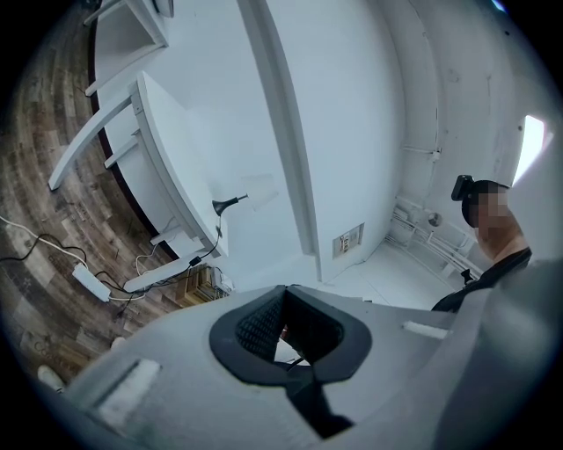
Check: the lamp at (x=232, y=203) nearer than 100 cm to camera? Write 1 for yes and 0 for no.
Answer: 1
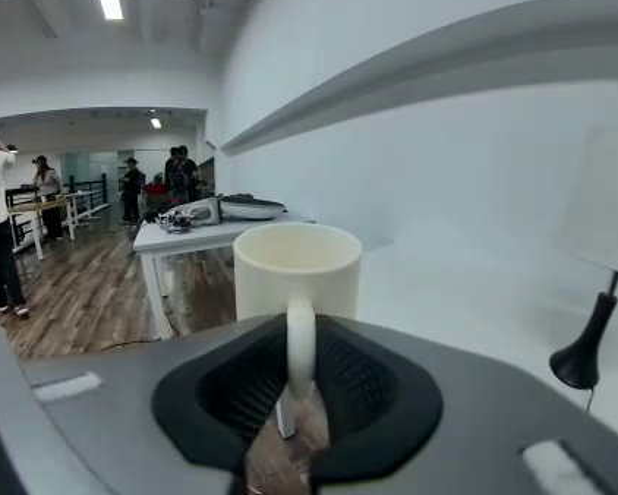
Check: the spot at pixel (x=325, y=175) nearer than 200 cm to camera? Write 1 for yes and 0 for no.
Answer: 1
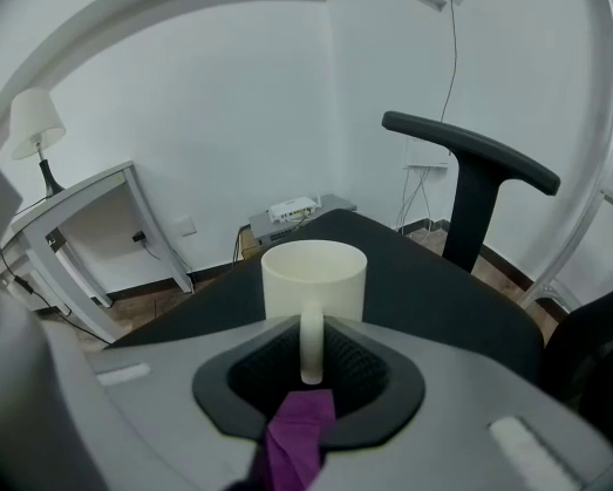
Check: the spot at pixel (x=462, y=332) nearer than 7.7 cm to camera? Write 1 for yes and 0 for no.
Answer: 0
